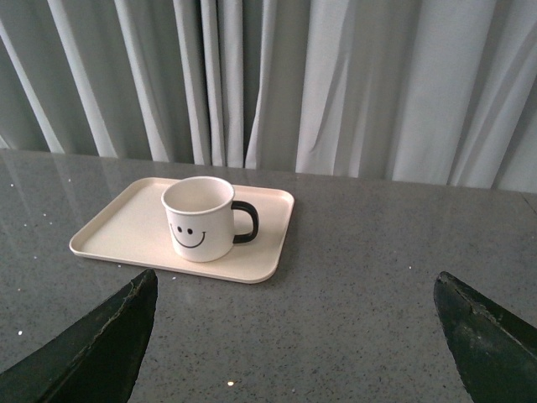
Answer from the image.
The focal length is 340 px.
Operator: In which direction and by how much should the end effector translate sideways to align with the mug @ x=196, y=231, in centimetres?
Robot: 9.7 to the left
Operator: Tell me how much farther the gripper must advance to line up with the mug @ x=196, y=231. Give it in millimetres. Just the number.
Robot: 263
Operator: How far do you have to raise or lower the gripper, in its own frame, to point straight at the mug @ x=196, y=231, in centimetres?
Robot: 16.3 down
